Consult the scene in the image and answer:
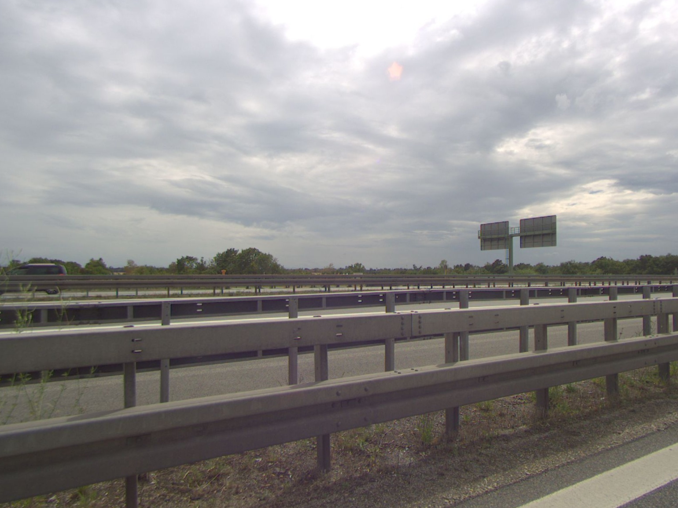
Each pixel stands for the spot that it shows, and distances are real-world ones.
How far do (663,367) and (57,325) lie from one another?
712cm

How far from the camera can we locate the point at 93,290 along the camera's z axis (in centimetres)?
2061

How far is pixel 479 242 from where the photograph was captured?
240 ft

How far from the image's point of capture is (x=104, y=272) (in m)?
17.9

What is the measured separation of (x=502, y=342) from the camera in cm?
855

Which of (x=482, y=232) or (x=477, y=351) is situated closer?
(x=477, y=351)

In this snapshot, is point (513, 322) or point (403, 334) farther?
point (513, 322)

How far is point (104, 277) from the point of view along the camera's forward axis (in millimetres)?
17678

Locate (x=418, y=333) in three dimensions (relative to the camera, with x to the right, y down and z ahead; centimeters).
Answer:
(66, 63, 356)

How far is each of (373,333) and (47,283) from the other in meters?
17.7

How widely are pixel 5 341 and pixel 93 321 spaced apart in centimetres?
561

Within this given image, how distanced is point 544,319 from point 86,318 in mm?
4370

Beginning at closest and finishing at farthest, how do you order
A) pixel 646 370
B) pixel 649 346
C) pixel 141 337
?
pixel 649 346 → pixel 646 370 → pixel 141 337

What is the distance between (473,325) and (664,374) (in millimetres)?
4195

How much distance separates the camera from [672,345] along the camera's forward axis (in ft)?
17.6

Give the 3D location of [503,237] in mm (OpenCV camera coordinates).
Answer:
(26339, -2561, 69045)

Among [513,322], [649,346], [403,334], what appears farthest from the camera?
[649,346]

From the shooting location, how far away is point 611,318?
5.27m

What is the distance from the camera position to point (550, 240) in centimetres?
6159

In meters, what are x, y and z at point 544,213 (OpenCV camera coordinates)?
(29.92, -5.67, 62.58)

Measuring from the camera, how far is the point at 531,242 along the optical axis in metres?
64.4

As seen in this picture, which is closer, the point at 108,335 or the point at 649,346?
the point at 649,346

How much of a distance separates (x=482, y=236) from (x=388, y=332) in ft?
240
